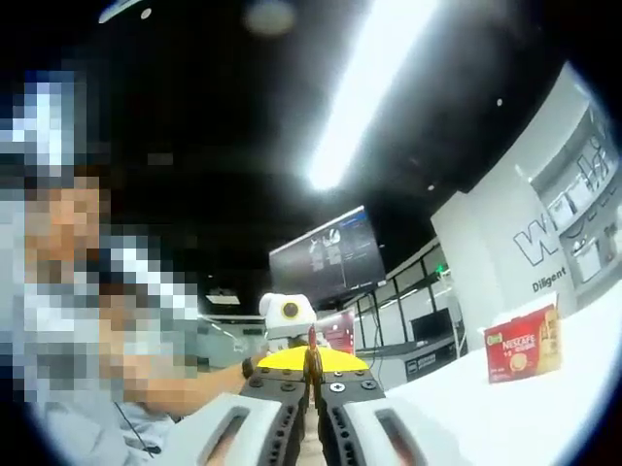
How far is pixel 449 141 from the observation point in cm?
161.4

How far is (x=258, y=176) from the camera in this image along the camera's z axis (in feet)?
6.600

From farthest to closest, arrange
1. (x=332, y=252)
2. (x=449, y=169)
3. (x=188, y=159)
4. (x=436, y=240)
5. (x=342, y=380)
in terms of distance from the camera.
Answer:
(x=436, y=240), (x=449, y=169), (x=188, y=159), (x=332, y=252), (x=342, y=380)

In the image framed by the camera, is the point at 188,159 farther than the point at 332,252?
Yes

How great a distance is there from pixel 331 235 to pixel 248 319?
172.83 inches

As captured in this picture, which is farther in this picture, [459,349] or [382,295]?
[382,295]

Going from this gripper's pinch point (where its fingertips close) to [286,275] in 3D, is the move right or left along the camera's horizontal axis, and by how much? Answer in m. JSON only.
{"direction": "left", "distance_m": 0.142}

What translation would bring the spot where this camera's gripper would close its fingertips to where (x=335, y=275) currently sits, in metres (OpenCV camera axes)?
(0.087, 0.046, 0.719)

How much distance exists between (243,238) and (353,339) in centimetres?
255.5

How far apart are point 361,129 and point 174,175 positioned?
6.341ft

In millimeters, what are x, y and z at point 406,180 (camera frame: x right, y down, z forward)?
(1119, -839, 2151)

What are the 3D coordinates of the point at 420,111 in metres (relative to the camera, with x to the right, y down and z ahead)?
(0.991, -1.282, 1.367)

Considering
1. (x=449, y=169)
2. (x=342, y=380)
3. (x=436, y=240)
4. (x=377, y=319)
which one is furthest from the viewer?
(x=377, y=319)

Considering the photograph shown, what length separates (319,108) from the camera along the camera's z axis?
1408 mm

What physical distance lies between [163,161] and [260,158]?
3.510ft

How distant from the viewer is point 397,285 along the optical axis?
171.95 inches

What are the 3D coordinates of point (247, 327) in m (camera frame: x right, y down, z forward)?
(-1.528, 1.817, 4.471)

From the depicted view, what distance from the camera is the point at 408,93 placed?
1229 millimetres

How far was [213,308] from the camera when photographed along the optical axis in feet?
14.519

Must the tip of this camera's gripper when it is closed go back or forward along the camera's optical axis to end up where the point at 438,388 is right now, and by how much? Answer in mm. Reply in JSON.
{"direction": "forward", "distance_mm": 348}

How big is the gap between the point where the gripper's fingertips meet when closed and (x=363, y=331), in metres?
5.190

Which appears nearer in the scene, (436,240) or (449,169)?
(449,169)

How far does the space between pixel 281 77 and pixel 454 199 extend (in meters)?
2.651

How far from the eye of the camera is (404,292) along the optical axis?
4.122m

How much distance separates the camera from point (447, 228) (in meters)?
2.471

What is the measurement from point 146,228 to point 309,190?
2.509 metres

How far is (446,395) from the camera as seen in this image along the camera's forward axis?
0.389m
